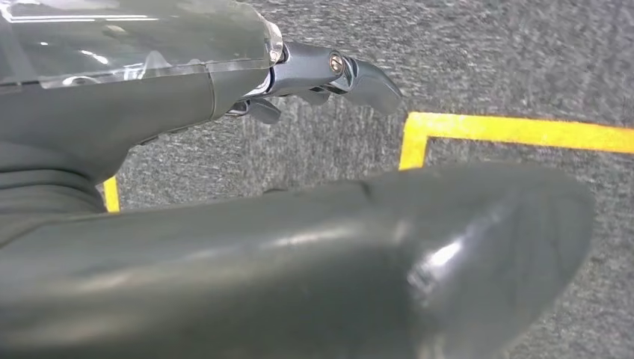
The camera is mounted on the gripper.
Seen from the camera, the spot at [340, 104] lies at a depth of 0.41 m.
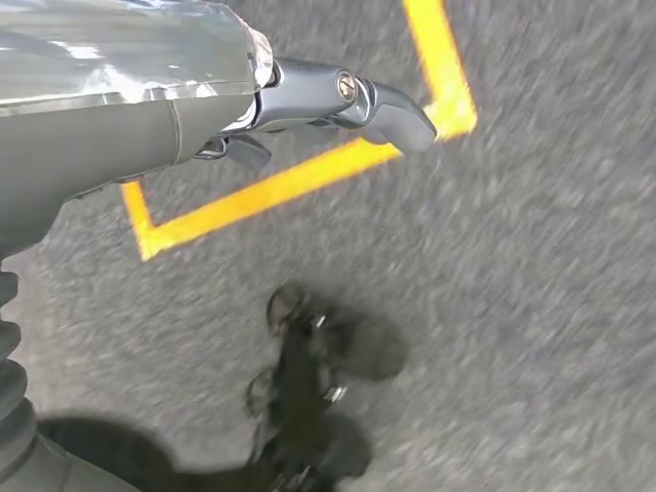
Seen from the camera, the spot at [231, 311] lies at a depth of 0.50 m.
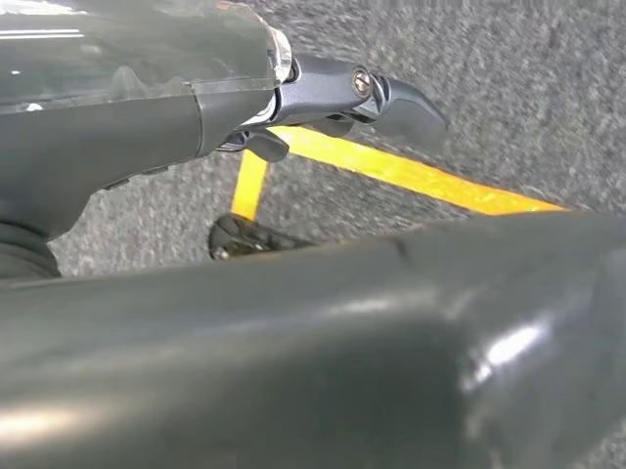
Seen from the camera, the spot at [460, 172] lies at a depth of 0.39 m.
